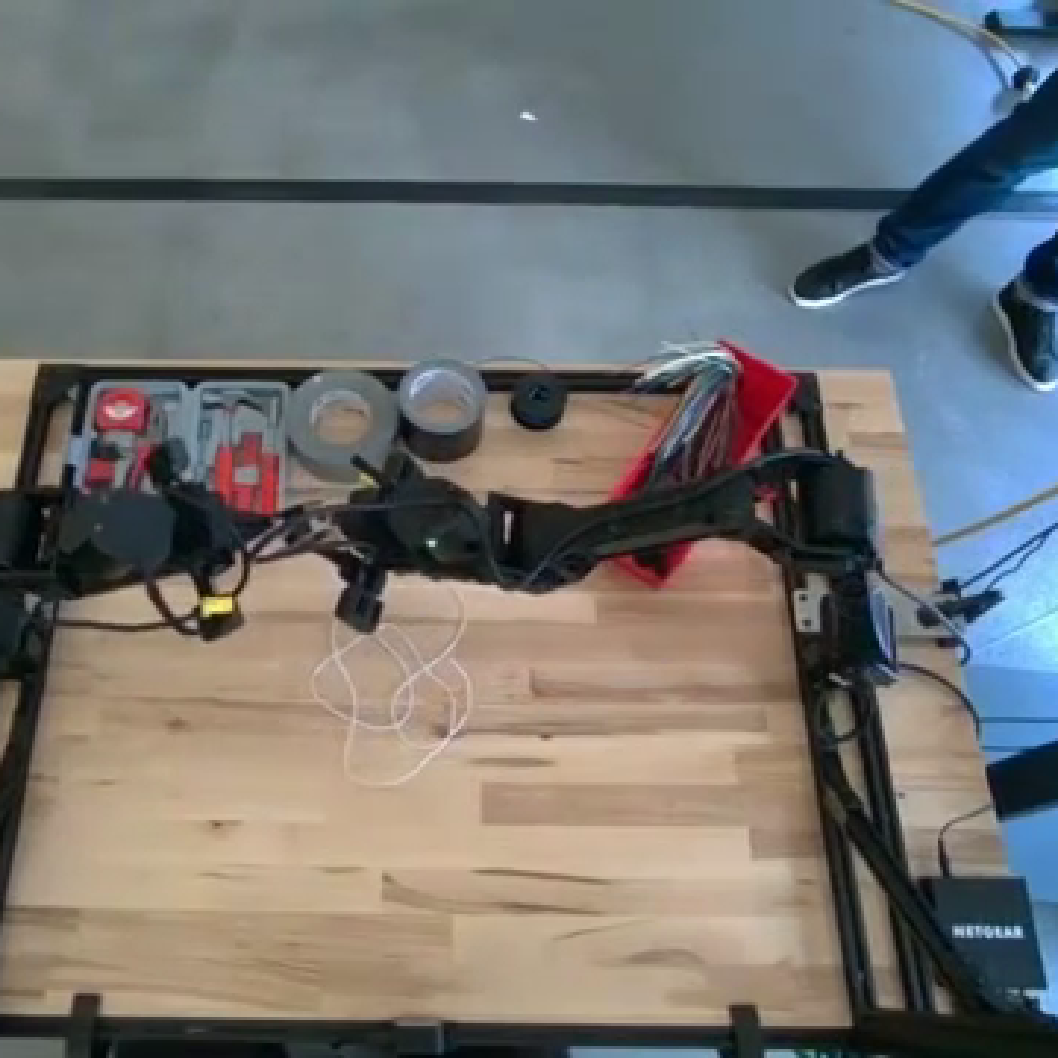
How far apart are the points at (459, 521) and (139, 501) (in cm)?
26.6
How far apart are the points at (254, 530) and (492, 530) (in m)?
0.22
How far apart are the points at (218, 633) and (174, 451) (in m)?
0.17
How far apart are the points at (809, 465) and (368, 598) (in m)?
0.41
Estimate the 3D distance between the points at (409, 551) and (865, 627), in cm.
44.0
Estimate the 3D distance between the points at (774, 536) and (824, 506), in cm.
4.7
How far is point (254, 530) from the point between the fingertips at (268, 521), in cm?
2.8
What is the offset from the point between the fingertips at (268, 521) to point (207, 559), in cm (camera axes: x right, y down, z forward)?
-4.3, 3.4, -7.3
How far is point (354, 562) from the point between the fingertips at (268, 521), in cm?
9.3
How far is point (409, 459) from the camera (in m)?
0.95
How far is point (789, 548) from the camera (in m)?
0.72
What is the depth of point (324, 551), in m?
0.96
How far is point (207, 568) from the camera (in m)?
0.83
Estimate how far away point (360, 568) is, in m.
0.93
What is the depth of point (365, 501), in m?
0.87
